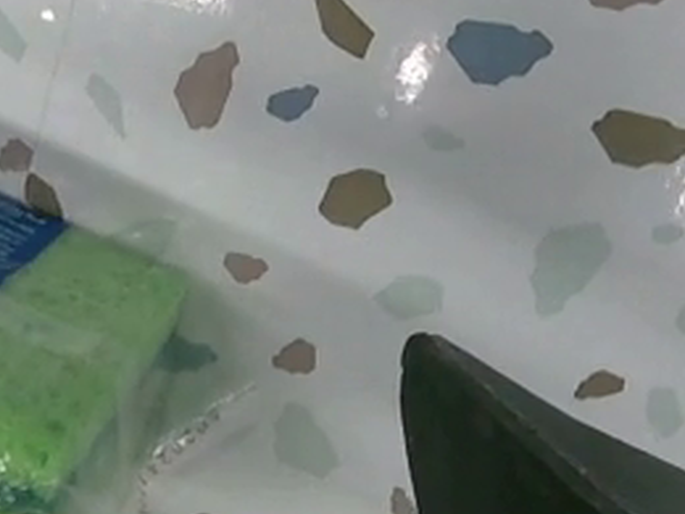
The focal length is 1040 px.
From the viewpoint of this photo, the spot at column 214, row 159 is 226 millimeters away.
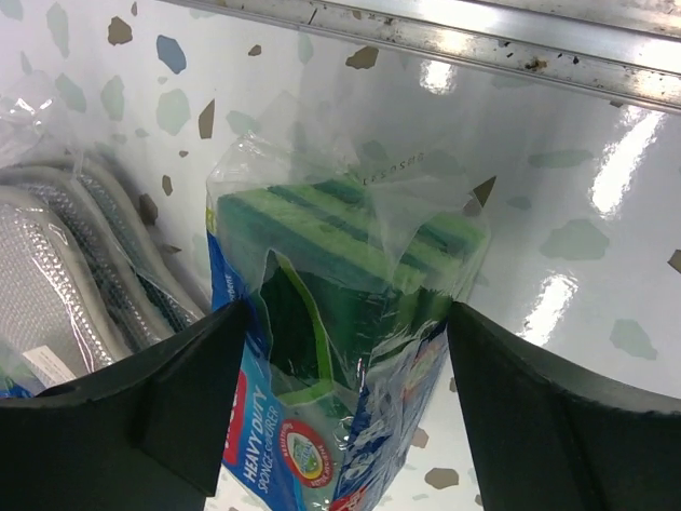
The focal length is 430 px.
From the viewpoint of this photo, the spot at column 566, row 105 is 138 millimeters away.
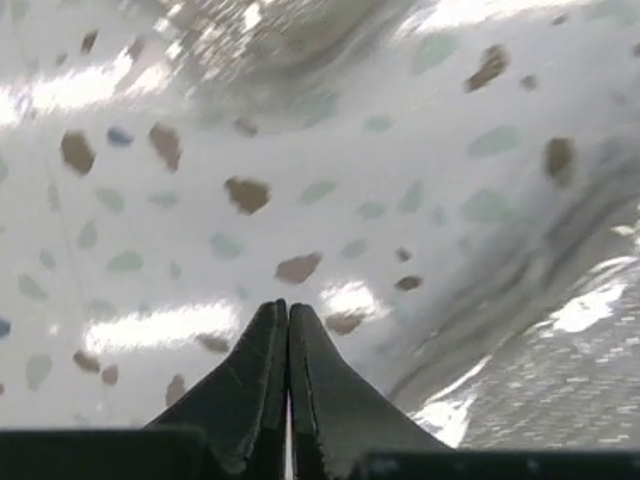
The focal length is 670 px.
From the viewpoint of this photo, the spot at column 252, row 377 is 99 millimeters away.
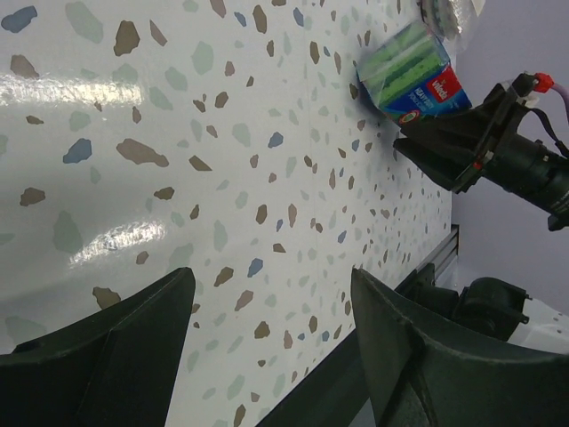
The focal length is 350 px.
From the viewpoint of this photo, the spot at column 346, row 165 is 371 millimeters away.
